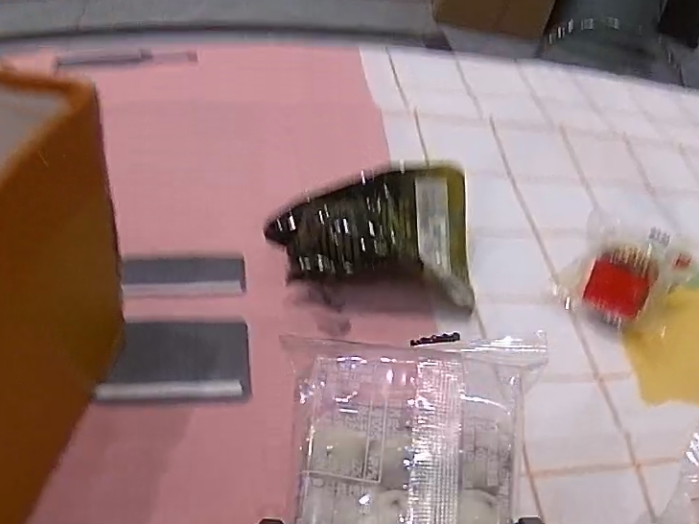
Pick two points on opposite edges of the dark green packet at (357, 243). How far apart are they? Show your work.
Actual size ≈ 8.8 cm
Edges: (279, 250), (466, 235)
Apparent size = √((466 − 279)² + (250 − 235)²) = 188 px
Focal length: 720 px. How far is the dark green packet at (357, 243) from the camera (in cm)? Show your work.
Distance from the camera = focal length × actual size / apparent size = 720 × 8.8 / 188 = 33.7 cm
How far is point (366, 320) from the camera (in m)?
0.311
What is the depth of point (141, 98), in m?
0.393
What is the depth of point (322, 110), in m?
0.411
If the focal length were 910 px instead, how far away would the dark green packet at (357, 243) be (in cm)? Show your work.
Distance from the camera = focal length × actual size / apparent size = 910 × 8.8 / 188 = 42.6 cm
